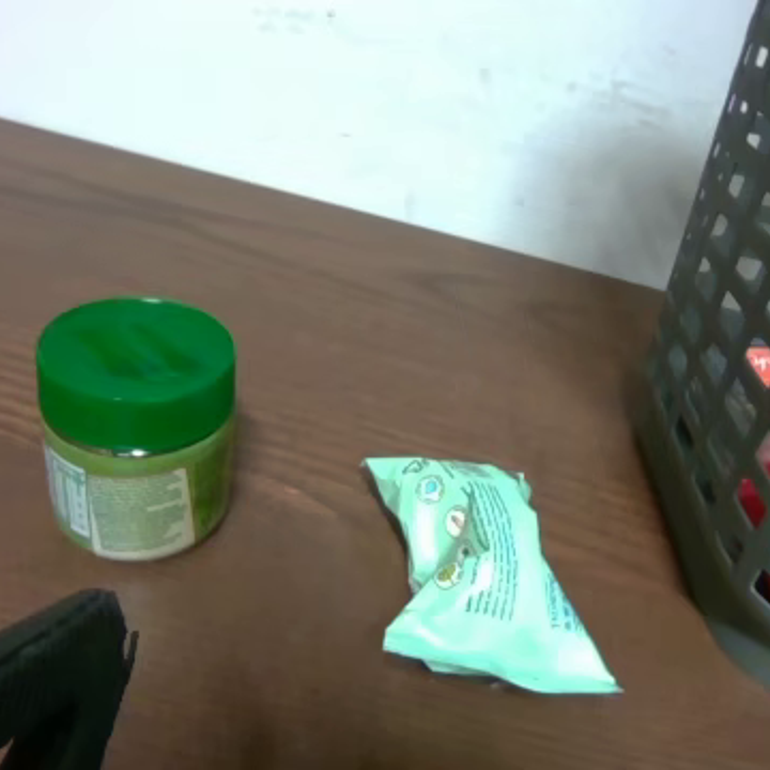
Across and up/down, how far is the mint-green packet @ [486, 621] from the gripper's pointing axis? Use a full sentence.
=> To center the mint-green packet @ [486, 621] on the tool axis, the gripper moves 9 millimetres right and 107 millimetres down.
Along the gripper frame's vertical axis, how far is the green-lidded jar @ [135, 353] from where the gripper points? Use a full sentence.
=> The up/down offset of the green-lidded jar @ [135, 353] from the tool axis, in the tool frame, is 24 millimetres down.
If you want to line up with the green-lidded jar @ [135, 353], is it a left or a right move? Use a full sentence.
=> With the gripper as reference, the green-lidded jar @ [135, 353] sits to the left.
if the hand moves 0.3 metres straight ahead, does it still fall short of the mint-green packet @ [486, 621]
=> Nope.
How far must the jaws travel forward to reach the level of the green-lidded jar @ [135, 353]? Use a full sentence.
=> Depth-wise, along the approach, the green-lidded jar @ [135, 353] lies in front of the fingers by 152 millimetres.
